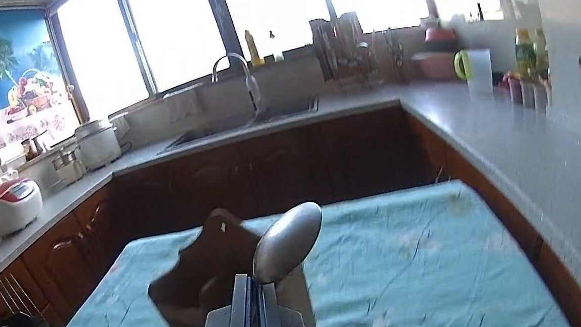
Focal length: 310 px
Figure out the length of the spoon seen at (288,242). around 1.5 in
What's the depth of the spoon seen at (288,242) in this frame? around 4.5 in
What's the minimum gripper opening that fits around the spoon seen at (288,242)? around 0.7 in
